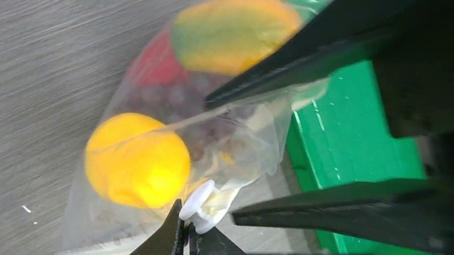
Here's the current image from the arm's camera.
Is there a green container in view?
Yes, there is.
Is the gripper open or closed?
The gripper's small tips are closed on a twisted part of the plastic bag.
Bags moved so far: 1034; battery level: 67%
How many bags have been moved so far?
1034 bags
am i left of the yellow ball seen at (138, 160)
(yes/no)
no
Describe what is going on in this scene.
A dark gripper is holding a clear plastic bag by its gathered top. The bag has colourful fruit-like items in it, including a round yellow-orange one and a larger green and orange one. Behind it are a grey surface and a bright green container.
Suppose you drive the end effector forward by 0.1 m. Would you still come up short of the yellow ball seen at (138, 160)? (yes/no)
no
